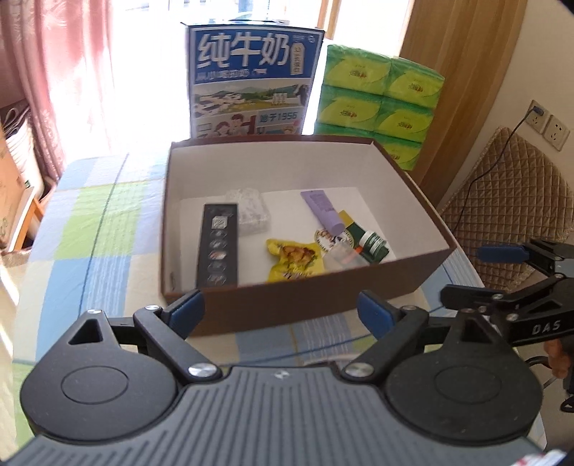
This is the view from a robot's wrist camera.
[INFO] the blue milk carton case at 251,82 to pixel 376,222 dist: 32.0 centimeters
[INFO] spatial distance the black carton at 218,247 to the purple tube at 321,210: 20.5 centimeters
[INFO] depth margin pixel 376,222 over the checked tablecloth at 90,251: 12.3 centimeters
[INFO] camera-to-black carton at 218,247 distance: 28.6 centimeters
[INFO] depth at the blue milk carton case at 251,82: 37.6 centimeters
